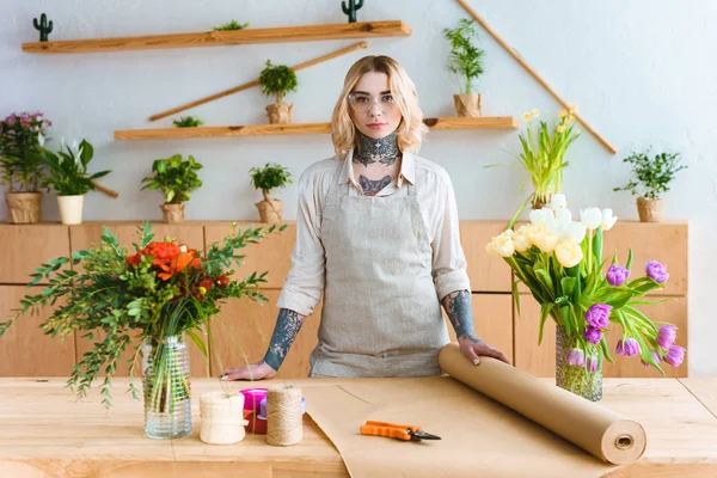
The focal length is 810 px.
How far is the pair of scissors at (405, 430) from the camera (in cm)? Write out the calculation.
Edges: (360, 426), (441, 438)
True size across the view: about 16.4 cm
Size in pixels = sqrt((441 - 360)^2 + (438 - 426)^2) = 82 px
Depth = focal length * true size / size in pixels = 810 * 16.4 / 82 = 162.0 cm
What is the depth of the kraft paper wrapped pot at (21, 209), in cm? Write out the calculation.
Edges: (6, 207), (41, 207)
True size across the view: about 18.4 cm
Size in pixels = 41 - 6 = 35 px
Depth = focal length * true size / size in pixels = 810 * 18.4 / 35 = 425.8 cm
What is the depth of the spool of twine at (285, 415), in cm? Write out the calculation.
Edges: (285, 385), (284, 446)
True size across the view: about 12.1 cm
Size in pixels = sqrt((285 - 284)^2 + (446 - 385)^2) = 61 px
Depth = focal length * true size / size in pixels = 810 * 12.1 / 61 = 160.7 cm
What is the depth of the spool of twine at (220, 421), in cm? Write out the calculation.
Edges: (223, 391), (223, 445)
True size across the view: about 10.9 cm
Size in pixels = 445 - 391 = 54 px
Depth = focal length * true size / size in pixels = 810 * 10.9 / 54 = 163.5 cm
